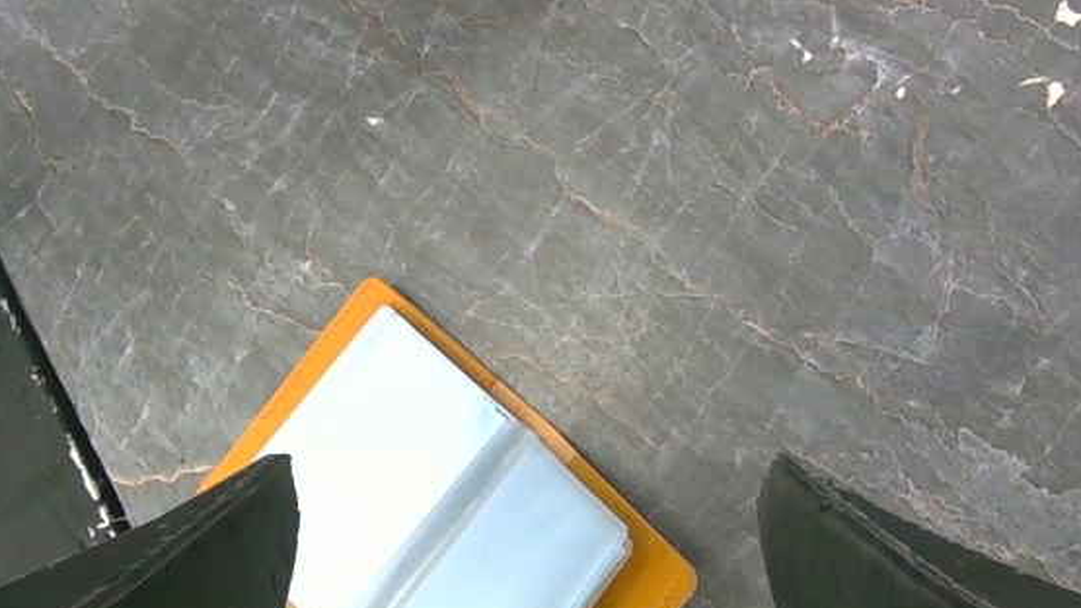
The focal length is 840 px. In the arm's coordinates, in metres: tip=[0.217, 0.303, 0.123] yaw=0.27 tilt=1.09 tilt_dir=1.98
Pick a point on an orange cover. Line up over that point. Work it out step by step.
Orange cover: pixel (645, 595)
Spot straight below the gripper: (613, 494)
Offset right in the picture: about 0.011 m
Offset up in the picture: about -0.026 m
Picture right, in the arm's axes = (cos(yaw), sin(yaw)) = (cos(0.27), sin(0.27)) = (0.964, 0.267)
Picture up, in the arm's axes = (-sin(yaw), cos(yaw)) = (-0.267, 0.964)
Move = offset right * picture right + offset up * picture up = 0.011 * (0.964, 0.267) + (-0.026) * (-0.267, 0.964) = (0.018, -0.022) m
Goal = tip + move = (0.217, 0.303) + (0.018, -0.022) = (0.235, 0.281) m
Length of the move = sqrt(0.018^2 + (-0.022)^2) = 0.028 m
Lined up already (within 0.02 m)? 0.028 >= 0.02, so no
